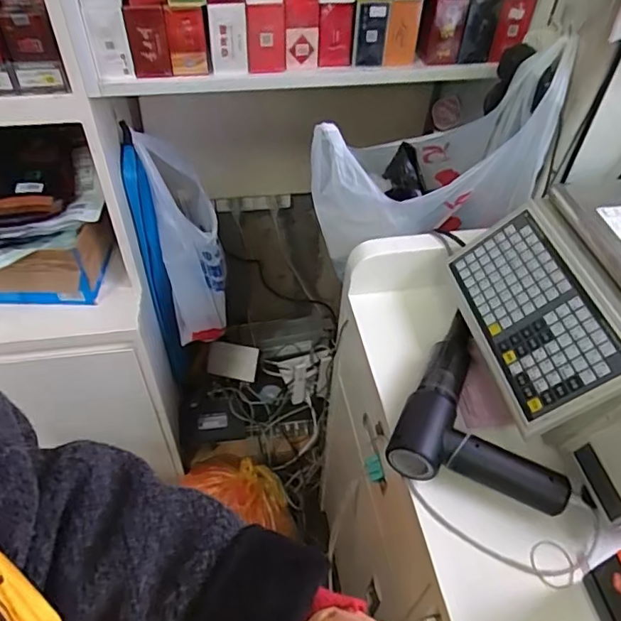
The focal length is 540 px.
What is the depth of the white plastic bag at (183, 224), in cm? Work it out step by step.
Endpoints: (158, 137), (208, 342)
True size ≈ 41.4 cm
Size in the image = √((208 − 158)² + (342 − 137)²) = 211 px
Distance = focal length × true size / size in the image = 540 × 41.4 / 211 = 106.0 cm
